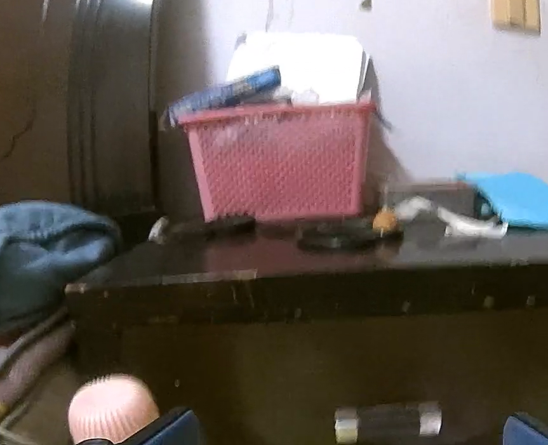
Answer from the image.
(1) How much distance separates the camera from the point at (367,293)? Tell me briefly.
Solution: About 36.6 centimeters.
(2) Tell me how far it is between the point at (402,129) and the point at (329,166). Tell me briefly.
Solution: Close to 22.3 centimeters.
(3) How far does the point at (500,230) lie from the point of view of this shot? Answer in a sentence.
Solution: I'd estimate 45.7 centimeters.
